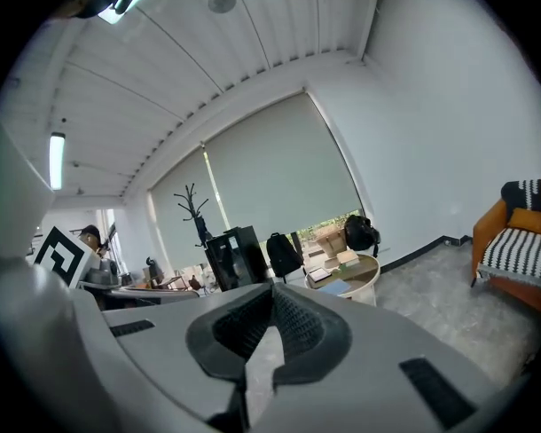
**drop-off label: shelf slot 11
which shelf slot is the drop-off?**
The drop-off is shelf slot 11.

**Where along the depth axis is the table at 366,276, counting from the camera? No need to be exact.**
~0.8 metres.

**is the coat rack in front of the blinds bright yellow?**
no, it's black

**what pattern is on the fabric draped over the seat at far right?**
black and white stripes

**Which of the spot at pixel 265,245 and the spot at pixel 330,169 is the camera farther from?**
The spot at pixel 265,245.

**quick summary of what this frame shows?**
A tilted fisheye view past a grey gripper with black jaw pads into a white-walled room with large window blinds, a cluttered table, a coat rack and an orange seat on the right.

